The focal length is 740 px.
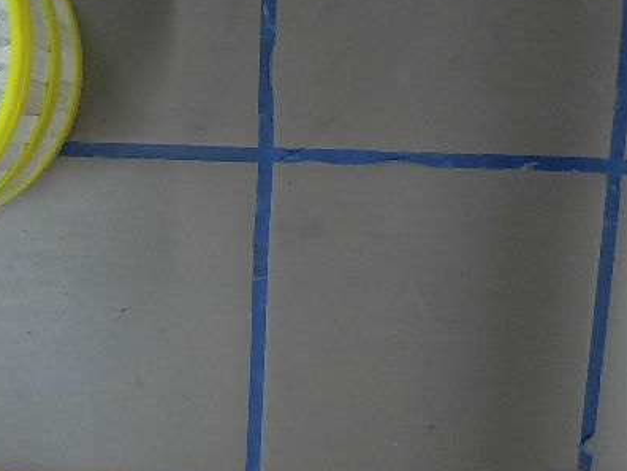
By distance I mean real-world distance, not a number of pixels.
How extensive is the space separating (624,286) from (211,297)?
0.284 metres

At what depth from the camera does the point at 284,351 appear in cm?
51.1

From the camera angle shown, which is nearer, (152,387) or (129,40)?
(129,40)

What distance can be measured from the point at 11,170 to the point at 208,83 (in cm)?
14.2

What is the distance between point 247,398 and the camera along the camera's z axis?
0.514m

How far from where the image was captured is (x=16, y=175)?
1.377 feet

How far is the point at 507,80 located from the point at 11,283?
1.177 feet

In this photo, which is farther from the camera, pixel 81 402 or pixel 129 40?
pixel 81 402

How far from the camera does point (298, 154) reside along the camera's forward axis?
49.2cm

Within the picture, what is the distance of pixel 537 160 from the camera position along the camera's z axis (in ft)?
1.656

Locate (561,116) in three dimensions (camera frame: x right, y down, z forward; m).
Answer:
(0.164, -0.079, 0.501)

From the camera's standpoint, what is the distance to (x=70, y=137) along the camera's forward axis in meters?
0.478

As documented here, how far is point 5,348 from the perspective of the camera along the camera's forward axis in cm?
49.5

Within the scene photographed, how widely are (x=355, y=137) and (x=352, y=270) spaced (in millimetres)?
90

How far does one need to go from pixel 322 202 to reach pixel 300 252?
1.48 inches

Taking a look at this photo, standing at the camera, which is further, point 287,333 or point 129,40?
point 287,333

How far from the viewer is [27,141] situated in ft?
1.303

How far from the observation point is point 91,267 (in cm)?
49.2

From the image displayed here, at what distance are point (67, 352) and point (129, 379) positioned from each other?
0.046m

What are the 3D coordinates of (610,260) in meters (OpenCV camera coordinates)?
(0.202, 0.017, 0.519)

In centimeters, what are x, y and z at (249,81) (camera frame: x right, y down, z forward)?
(-4.2, -10.1, 48.2)
